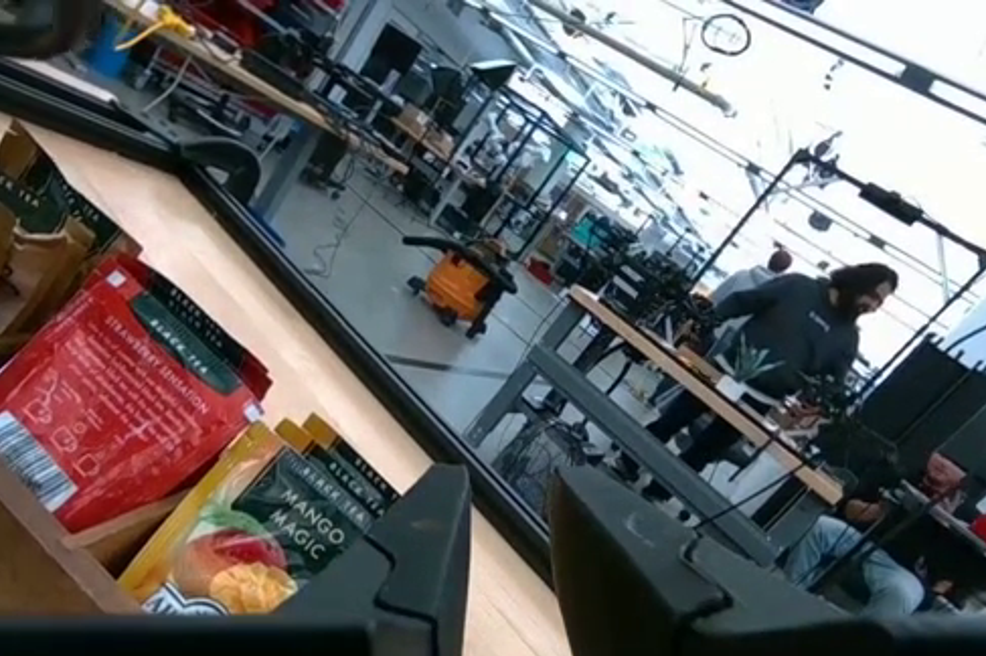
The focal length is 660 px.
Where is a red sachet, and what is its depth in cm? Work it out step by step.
Position in the image: (114, 405)
Edge pixels: (44, 327), (193, 476)
Size in pixels = sqrt((193 - 44)**2 + (476 - 327)**2) = 211 px
Physical size ~ 6.2 cm
Depth = focal length * physical size / size in pixels = 660 * 6.2 / 211 = 19.4 cm
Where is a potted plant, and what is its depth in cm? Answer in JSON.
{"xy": [746, 361], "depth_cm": 253.2}
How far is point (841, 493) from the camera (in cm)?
226.2
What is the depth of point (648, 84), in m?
4.036
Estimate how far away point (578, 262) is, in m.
4.223
